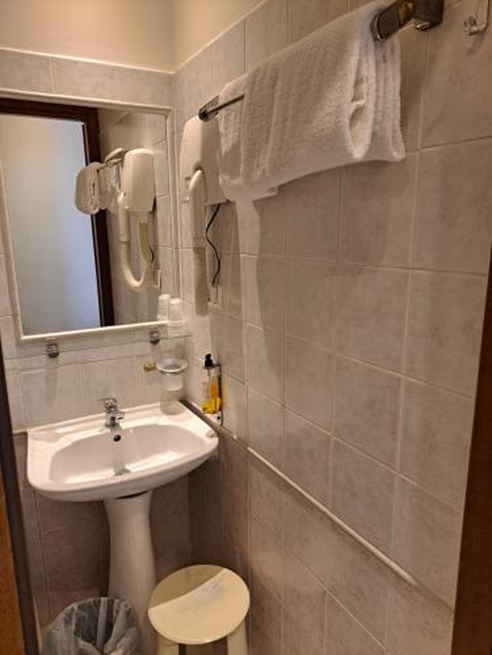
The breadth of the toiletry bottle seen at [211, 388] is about 0.05 m.
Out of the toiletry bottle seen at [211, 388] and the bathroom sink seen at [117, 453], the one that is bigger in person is the bathroom sink.
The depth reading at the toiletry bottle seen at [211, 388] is 1.71 m.
